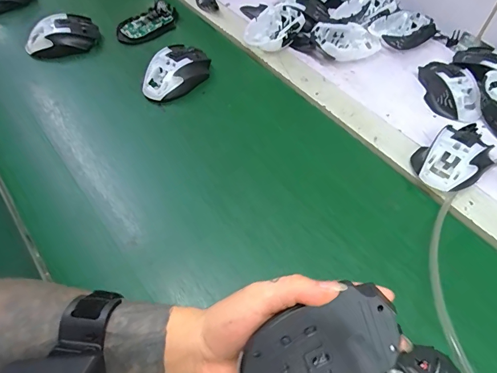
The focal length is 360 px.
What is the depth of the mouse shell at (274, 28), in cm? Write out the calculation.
Edges: (289, 5), (259, 49)
Physical size ≈ 8.8 cm
Size in the image = √((289 − 259)² + (49 − 5)²) = 53 px
Distance from the camera = focal length × physical size ÷ size in the image = 360 × 8.8 ÷ 53 = 59.8 cm
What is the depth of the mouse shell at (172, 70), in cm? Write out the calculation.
Edges: (144, 74), (209, 74)
Physical size ≈ 9.8 cm
Size in the image = 209 − 144 = 65 px
Distance from the camera = focal length × physical size ÷ size in the image = 360 × 9.8 ÷ 65 = 54.3 cm
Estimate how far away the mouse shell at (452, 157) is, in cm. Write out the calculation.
Edges: (424, 183), (481, 135)
Physical size ≈ 9.3 cm
Size in the image = √((481 − 424)² + (183 − 135)²) = 75 px
Distance from the camera = focal length × physical size ÷ size in the image = 360 × 9.3 ÷ 75 = 44.6 cm
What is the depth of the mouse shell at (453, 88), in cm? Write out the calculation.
Edges: (423, 96), (480, 96)
Physical size ≈ 8.2 cm
Size in the image = 480 − 423 = 57 px
Distance from the camera = focal length × physical size ÷ size in the image = 360 × 8.2 ÷ 57 = 51.8 cm
